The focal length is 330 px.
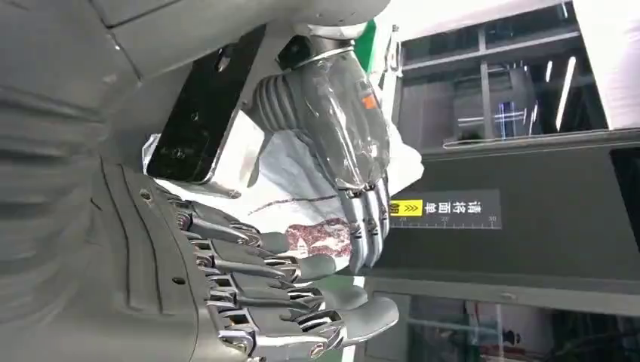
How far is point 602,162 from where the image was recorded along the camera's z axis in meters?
0.34

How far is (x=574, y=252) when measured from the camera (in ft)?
1.01

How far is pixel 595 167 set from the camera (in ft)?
1.13

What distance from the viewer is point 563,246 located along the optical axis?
0.32 meters

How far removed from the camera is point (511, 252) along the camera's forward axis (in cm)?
33.1

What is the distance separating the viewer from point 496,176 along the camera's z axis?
0.38m

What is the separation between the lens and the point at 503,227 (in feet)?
1.14

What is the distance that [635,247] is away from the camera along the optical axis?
29.2 centimetres

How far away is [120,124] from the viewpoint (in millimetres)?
279
